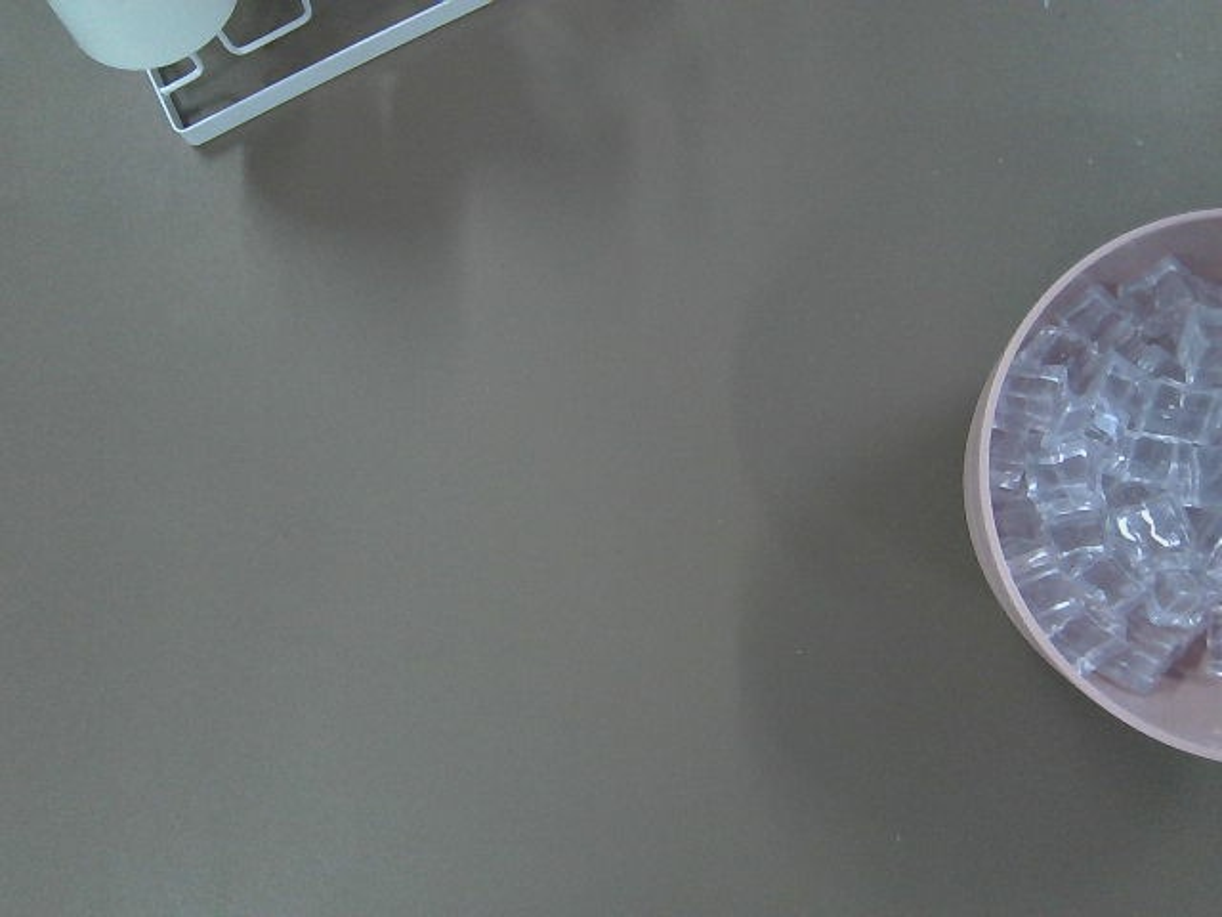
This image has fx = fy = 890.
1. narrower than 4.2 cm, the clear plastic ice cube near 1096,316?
yes
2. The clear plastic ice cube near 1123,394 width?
1.9 cm
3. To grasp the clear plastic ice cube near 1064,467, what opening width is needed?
2.7 cm
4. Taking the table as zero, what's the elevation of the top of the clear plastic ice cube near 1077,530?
5.6 cm
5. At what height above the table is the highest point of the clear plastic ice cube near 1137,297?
6.7 cm
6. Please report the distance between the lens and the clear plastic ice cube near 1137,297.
34.9 cm
